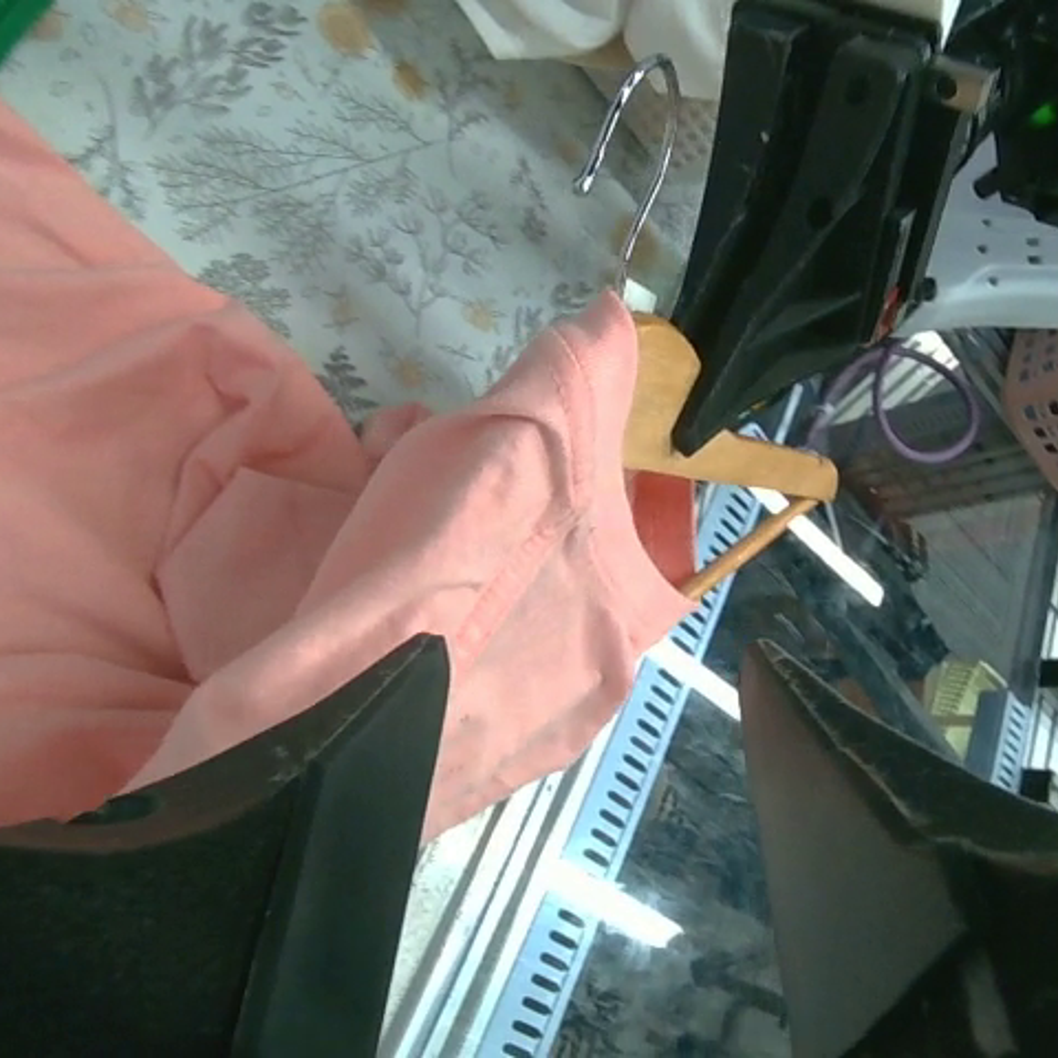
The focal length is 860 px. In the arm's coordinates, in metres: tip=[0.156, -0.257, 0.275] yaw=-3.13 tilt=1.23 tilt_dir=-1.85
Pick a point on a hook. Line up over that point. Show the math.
Hook: pixel (649, 65)
Where the gripper would land: (190, 709)
Error right in the picture ≈ 0.146 m
Error up in the picture ≈ 0.311 m
Picture right, in the arm's axes = (cos(yaw), sin(yaw)) = (cos(-3.13), sin(-3.13)) = (-1.000, -0.012)
Picture up, in the arm's axes = (-sin(yaw), cos(yaw)) = (0.012, -1.000)
Move = error right × picture right + error up × picture up = 0.146 × (-1.000, -0.012) + 0.311 × (0.012, -1.000) = (-0.142, -0.313) m
Goal = tip + move = (0.156, -0.257) + (-0.142, -0.313) = (0.014, -0.570) m
Length of the move = √((-0.142)² + (-0.313)²) = 0.344 m
Lined up already (within 0.02 m)? 0.344 ≥ 0.02, so no
